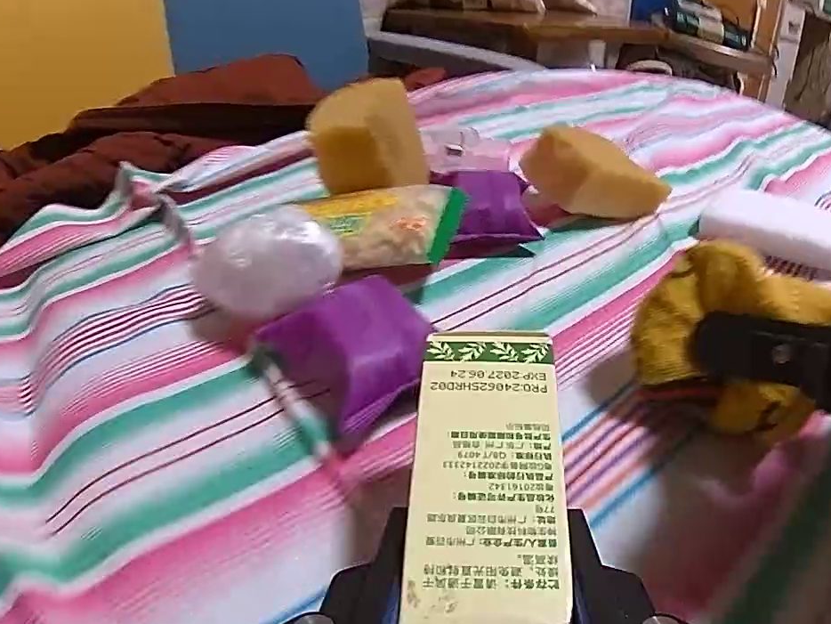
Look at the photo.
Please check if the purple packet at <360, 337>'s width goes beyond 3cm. yes
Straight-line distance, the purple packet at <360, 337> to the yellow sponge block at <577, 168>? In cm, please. 17.2cm
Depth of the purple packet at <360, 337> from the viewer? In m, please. 0.174m
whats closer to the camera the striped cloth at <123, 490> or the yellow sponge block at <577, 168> the striped cloth
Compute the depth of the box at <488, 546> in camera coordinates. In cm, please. 9.7cm
